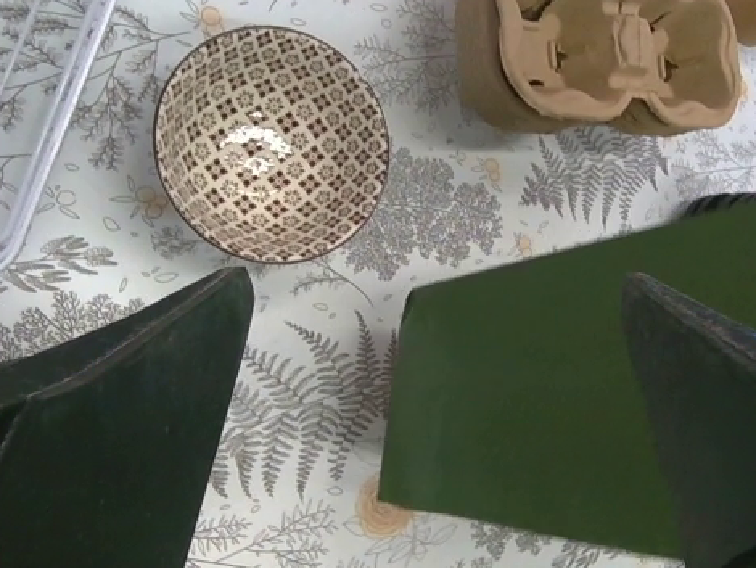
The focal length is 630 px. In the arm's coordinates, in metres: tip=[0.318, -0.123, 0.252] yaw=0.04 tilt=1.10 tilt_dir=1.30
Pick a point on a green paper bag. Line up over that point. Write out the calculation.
Green paper bag: at (518, 425)
Spot straight below the gripper: (221, 290)
Gap right in the picture: about 0.080 m
Gap up in the picture: about -0.051 m
Picture right, in the arm's axes = (cos(yaw), sin(yaw)) = (cos(0.04), sin(0.04)) = (0.999, 0.040)
Picture up, in the arm's axes = (-sin(yaw), cos(yaw)) = (-0.040, 0.999)
Move = gap right * picture right + gap up * picture up = 0.080 * (0.999, 0.040) + (-0.051) * (-0.040, 0.999) = (0.082, -0.048) m
New position = tip + move = (0.318, -0.123) + (0.082, -0.048) = (0.400, -0.171) m
Length of the move = sqrt(0.082^2 + (-0.048)^2) = 0.095 m
Lined up already (within 0.02 m)? 0.095 >= 0.02, so no
